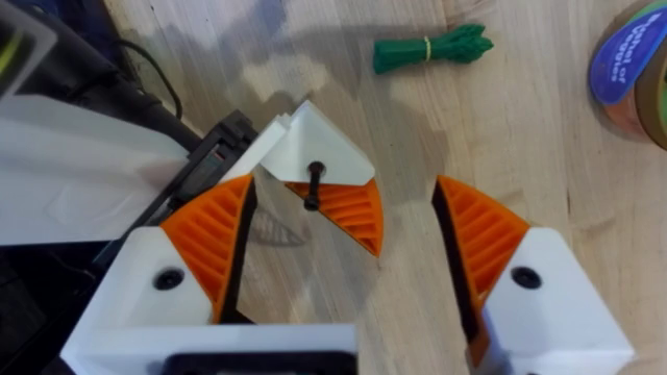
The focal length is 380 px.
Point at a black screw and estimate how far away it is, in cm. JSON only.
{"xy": [313, 182], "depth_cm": 20.1}
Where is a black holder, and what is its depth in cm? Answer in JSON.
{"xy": [214, 156], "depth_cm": 18.6}
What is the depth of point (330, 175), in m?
0.209
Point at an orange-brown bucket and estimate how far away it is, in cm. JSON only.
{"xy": [631, 73], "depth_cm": 29.5}
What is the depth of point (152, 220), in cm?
19.1
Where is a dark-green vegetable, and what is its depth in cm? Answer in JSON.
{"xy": [433, 50], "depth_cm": 33.3}
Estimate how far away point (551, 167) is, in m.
0.391
